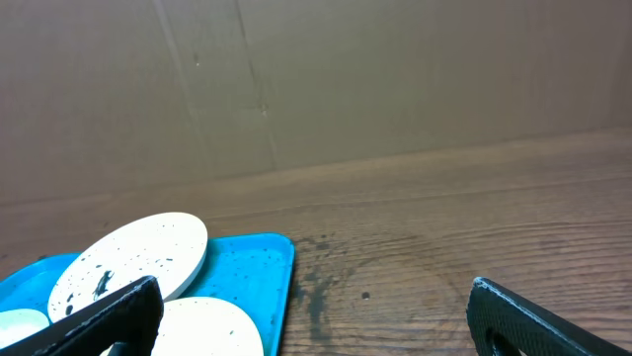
Depth comparison of point (x=307, y=16) and the white plate at pixel (x=128, y=256): the farther is point (x=307, y=16).
Depth comparison of point (x=46, y=186) and point (x=35, y=57): the farther is point (x=46, y=186).
Depth comparison of point (x=227, y=40) and point (x=585, y=295): the farther is point (x=227, y=40).
Depth comparison of point (x=69, y=152) and point (x=478, y=219): the farther is point (x=69, y=152).
The direct distance between the white plate at pixel (x=128, y=256) and point (x=307, y=16) works out to 0.46 meters.
